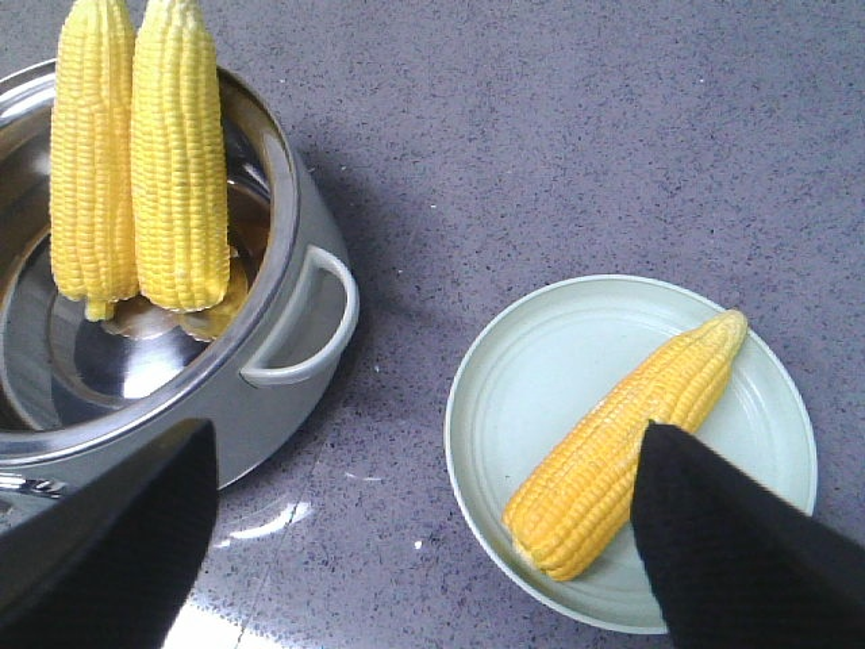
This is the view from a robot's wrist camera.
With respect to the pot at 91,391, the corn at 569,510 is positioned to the right in the frame.
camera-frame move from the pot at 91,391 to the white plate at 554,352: 28 cm to the right, 2 cm up and 0 cm forward
